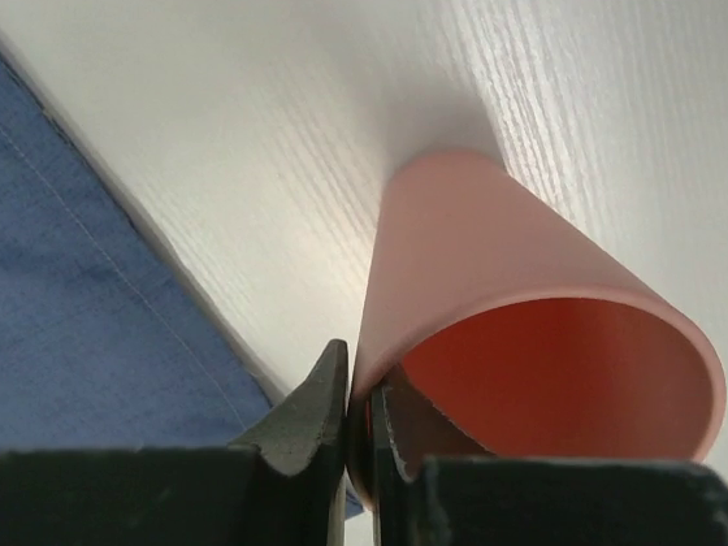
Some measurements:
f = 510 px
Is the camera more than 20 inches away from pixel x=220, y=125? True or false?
False.
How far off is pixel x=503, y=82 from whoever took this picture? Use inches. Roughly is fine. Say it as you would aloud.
Eight inches.
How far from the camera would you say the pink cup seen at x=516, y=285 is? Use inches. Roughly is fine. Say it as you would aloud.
Four inches.
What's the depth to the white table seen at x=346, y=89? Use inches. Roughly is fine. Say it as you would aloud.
Eight inches.
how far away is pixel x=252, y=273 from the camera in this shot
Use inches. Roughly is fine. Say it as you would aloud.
Ten inches.
